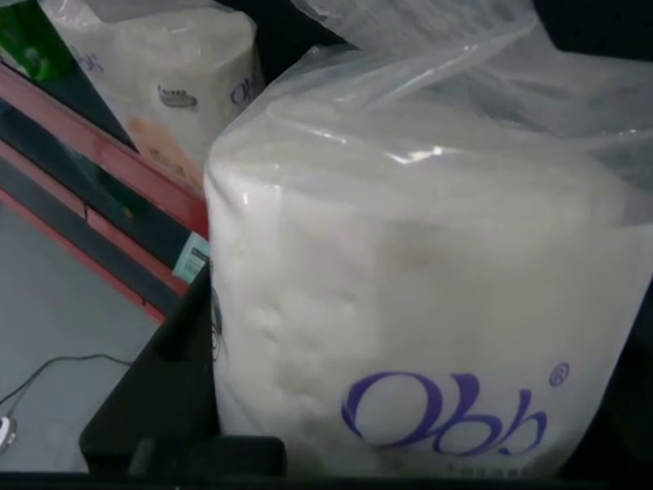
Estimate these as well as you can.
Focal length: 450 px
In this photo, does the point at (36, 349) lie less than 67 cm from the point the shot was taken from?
No
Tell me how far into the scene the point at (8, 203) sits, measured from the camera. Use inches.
Approximately 55.9 in
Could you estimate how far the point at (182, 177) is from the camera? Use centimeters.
Approximately 40.5 cm
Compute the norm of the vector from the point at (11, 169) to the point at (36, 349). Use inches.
Approximately 22.4 in
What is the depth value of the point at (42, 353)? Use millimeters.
Approximately 1350 mm
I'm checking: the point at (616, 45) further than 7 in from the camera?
Yes
